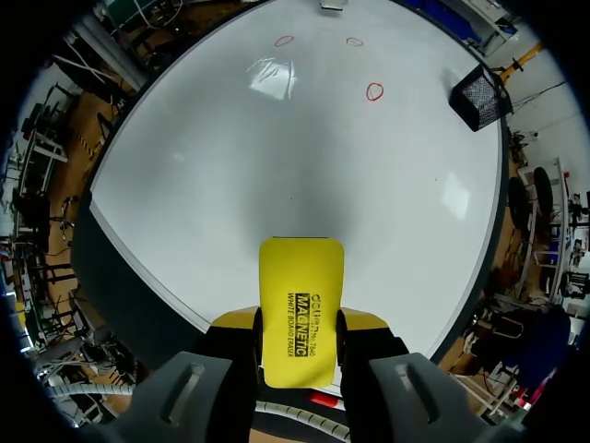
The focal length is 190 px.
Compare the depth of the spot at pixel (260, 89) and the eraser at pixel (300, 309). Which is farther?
The spot at pixel (260, 89)

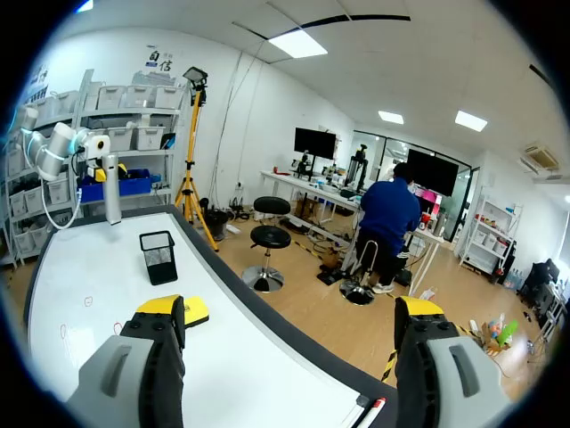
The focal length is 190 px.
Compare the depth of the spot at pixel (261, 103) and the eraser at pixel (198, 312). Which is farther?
The spot at pixel (261, 103)

